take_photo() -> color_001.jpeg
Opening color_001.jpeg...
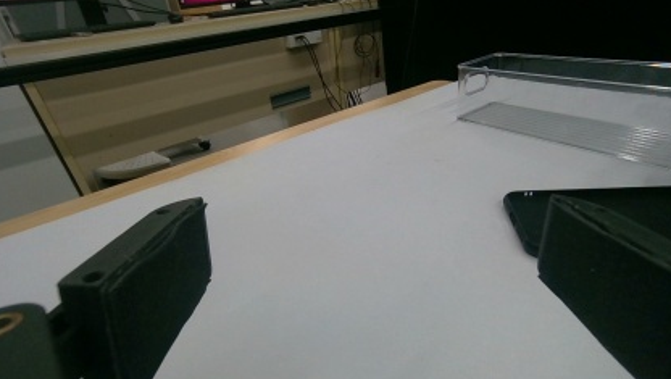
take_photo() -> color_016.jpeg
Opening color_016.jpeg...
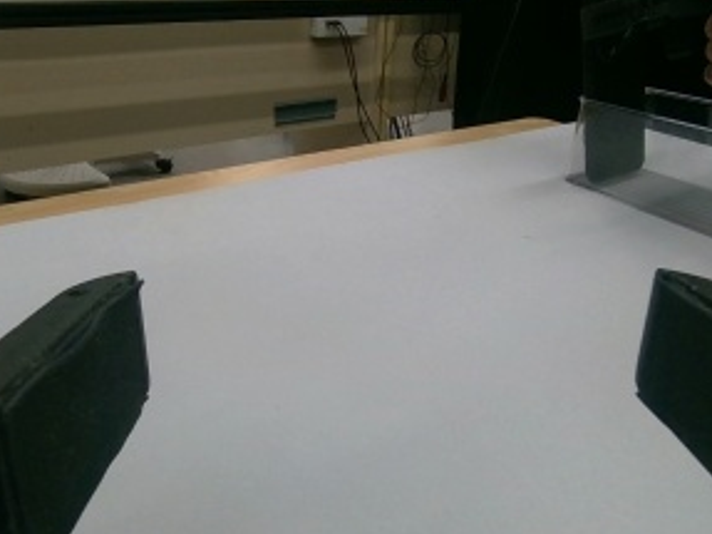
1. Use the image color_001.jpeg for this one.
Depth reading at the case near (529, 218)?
27.3 centimeters
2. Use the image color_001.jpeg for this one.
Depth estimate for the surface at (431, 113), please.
52.3 centimeters
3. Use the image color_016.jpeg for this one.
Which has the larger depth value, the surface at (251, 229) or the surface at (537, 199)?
the surface at (537, 199)
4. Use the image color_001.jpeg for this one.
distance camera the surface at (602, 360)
17.3 centimeters
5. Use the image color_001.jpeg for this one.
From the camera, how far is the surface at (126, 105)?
126.5 centimeters
